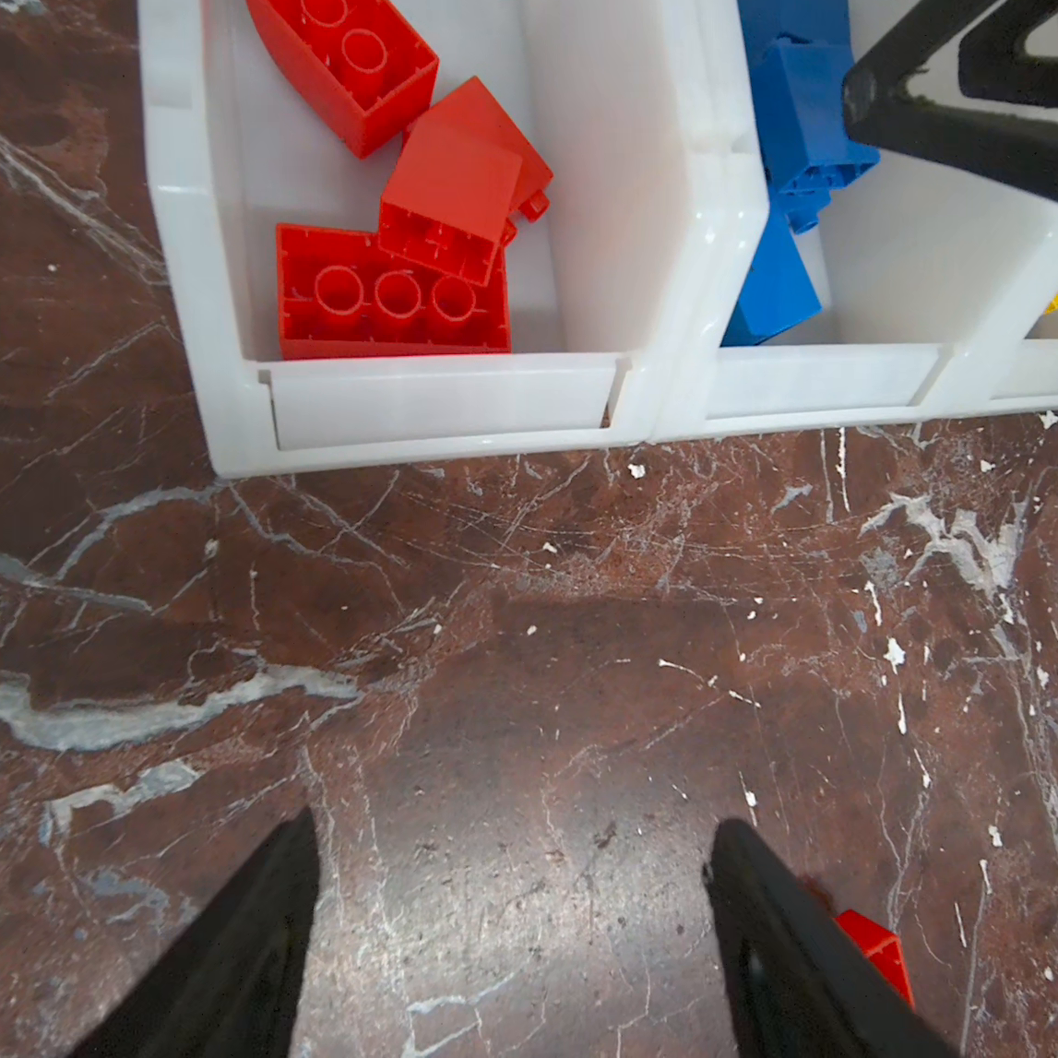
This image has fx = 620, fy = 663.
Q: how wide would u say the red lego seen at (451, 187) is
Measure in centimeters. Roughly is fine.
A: about 3 cm
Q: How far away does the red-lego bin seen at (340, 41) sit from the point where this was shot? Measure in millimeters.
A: about 180 mm
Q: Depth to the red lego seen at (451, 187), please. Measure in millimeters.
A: about 165 mm
